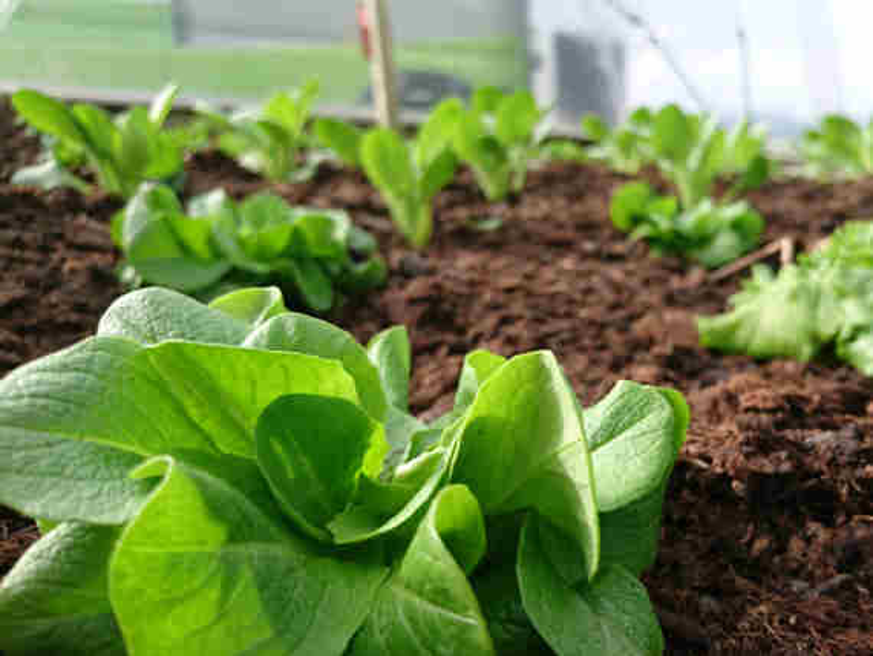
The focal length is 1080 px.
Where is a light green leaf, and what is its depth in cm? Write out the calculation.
Position in the image: (530, 449)
Opposite edges: (498, 370), (588, 577)
Size in the image = √((588 - 498)² + (577 - 370)²) = 226 px
Actual size ≈ 7.2 cm
Depth = focal length × actual size / size in the image = 1080 × 7.2 / 226 = 34.4 cm
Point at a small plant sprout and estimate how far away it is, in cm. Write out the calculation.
Position in the image: (245, 247)
Opposite edges: (114, 232), (383, 262)
Size in the image = √((383 - 114)² + (262 - 232)²) = 271 px
Actual size ≈ 15.5 cm
Depth = focal length × actual size / size in the image = 1080 × 15.5 / 271 = 61.8 cm
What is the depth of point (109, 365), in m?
0.340
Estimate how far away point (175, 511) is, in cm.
31.0
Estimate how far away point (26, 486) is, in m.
0.320
